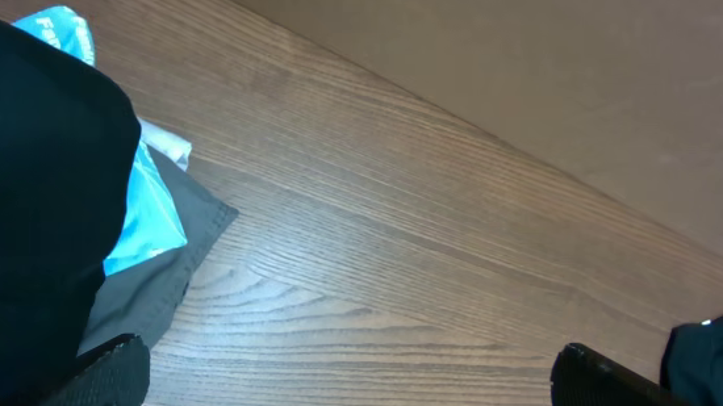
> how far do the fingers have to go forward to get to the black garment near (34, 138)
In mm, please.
147 millimeters along the approach axis.
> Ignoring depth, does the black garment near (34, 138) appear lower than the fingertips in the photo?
No.
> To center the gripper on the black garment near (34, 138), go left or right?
Looks like left.
